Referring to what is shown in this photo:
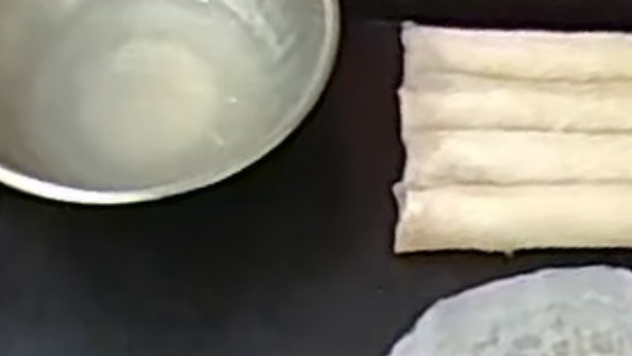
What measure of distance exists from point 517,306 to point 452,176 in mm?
55

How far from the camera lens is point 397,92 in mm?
525

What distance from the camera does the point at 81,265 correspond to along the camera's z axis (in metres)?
0.508

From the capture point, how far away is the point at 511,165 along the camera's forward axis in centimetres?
49.8

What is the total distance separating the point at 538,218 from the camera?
48.6cm

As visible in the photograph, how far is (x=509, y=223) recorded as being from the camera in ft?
1.593

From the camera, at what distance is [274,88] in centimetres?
52.7

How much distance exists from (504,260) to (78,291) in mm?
163

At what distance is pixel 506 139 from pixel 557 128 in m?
0.021

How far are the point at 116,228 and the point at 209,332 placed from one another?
55mm

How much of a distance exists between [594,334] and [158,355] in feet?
0.532

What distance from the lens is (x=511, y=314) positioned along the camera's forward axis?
48.5 cm

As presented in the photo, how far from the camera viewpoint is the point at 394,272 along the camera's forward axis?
49.9 centimetres

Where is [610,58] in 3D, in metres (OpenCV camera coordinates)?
(0.120, -0.049, 0.524)

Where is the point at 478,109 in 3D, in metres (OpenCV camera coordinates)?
(0.064, -0.027, 0.512)

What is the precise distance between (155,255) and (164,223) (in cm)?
1.3

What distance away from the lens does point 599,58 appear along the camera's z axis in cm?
52.5

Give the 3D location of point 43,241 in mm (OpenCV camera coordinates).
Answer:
(-104, 24, 509)
